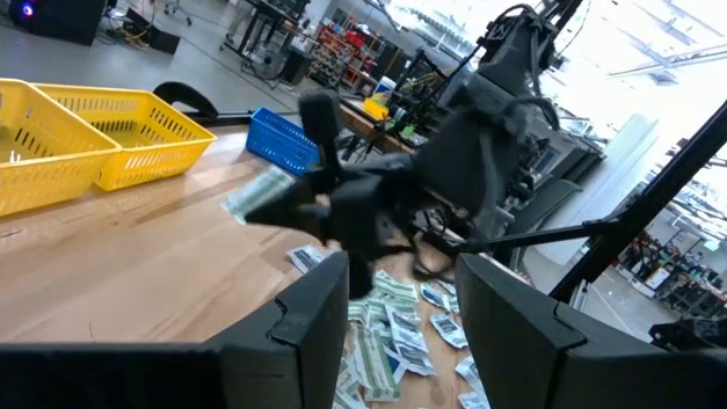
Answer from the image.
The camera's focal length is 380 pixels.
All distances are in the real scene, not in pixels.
Query: Next, the distance between pixel (655, 155) and pixel (503, 323).
Result: 418.1 centimeters.
Query: I want to know how far pixel (624, 268) is from the camera.
Result: 396.8 centimeters.
Query: depth of pixel (440, 369)
Result: 41.1 centimeters.
Query: How far does the camera sit from pixel (307, 278)?
Result: 8.5 centimeters.
